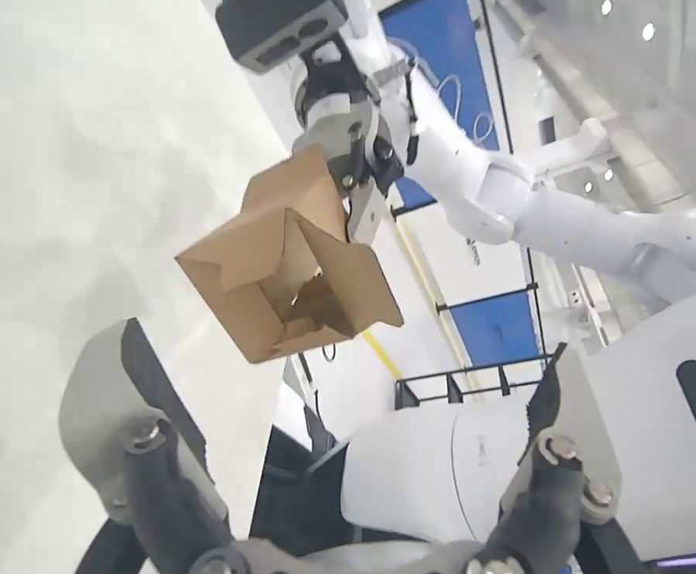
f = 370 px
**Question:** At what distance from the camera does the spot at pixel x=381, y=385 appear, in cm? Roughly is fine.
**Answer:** 239 cm.

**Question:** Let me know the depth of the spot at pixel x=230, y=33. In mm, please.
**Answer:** 218 mm or so.

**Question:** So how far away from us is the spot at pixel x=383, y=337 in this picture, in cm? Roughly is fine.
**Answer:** 263 cm, roughly.

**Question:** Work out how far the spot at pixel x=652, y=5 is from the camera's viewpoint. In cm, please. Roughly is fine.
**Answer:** Around 420 cm.

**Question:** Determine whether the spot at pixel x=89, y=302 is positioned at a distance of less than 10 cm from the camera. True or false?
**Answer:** False

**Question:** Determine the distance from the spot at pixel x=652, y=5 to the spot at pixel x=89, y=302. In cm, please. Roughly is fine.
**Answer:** It's about 633 cm.

